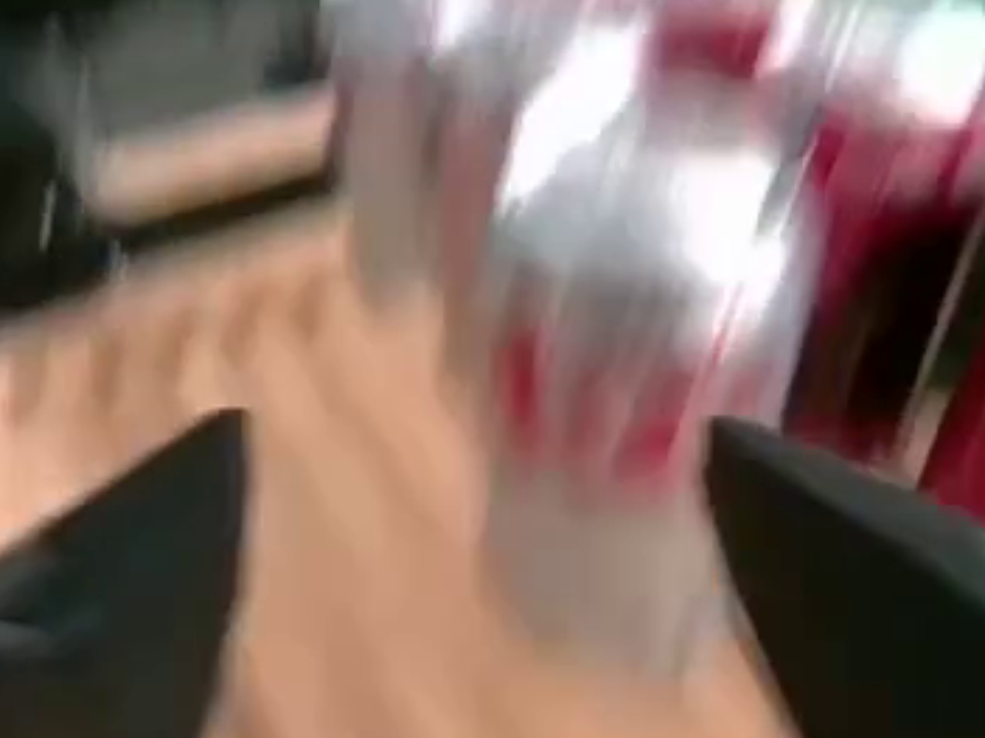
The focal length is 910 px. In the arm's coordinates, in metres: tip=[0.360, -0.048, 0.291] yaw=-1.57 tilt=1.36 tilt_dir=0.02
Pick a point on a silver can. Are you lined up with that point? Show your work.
Silver can: at (652, 251)
Going straight down, the gripper lands at: (508, 508)
Gap right in the picture ~ 0.031 m
Gap up in the picture ~ 0.062 m
Picture right, in the arm's axes = (cos(yaw), sin(yaw)) = (cos(-1.57), sin(-1.57)) = (0.001, -1.000)
Picture up, in the arm's axes = (-sin(yaw), cos(yaw)) = (1.000, 0.001)
Move = gap right * picture right + gap up * picture up = 0.031 * (0.001, -1.000) + 0.062 * (1.000, 0.001) = (0.062, -0.031) m
New position = tip + move = (0.360, -0.048) + (0.062, -0.031) = (0.422, -0.079) m
Distance to move = sqrt(0.062**2 + (-0.031)**2) = 0.069 m
Lined up (within 0.02 m)? 0.069 >= 0.02, so no
